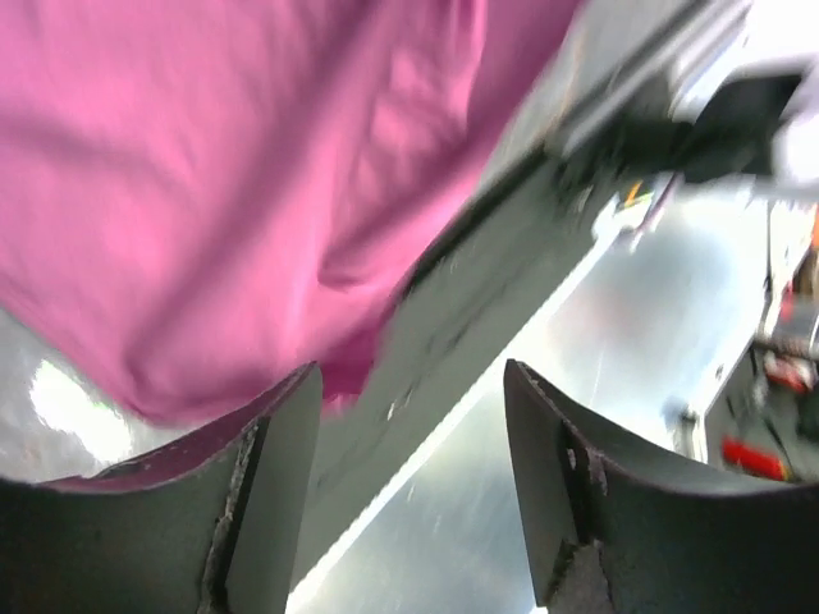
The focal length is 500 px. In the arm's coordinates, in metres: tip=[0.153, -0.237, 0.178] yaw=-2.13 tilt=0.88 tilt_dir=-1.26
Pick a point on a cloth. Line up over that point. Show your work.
Cloth: pixel (232, 175)
Spot straight below the gripper: (225, 284)
Offset right in the picture ≈ 0.008 m
Offset up in the picture ≈ 0.058 m
Picture right, in the arm's axes = (cos(yaw), sin(yaw)) = (cos(-2.13), sin(-2.13)) = (-0.531, -0.848)
Picture up, in the arm's axes = (-sin(yaw), cos(yaw)) = (0.848, -0.531)
Move = offset right × picture right + offset up × picture up = 0.008 × (-0.531, -0.848) + 0.058 × (0.848, -0.531) = (0.045, -0.038) m
New position = tip + move = (0.153, -0.237) + (0.045, -0.038) = (0.198, -0.275) m
Distance to move = √(0.045² + (-0.038)²) = 0.059 m
Lined up to begin with (within 0.02 m)? 0.059 ≥ 0.02, so no
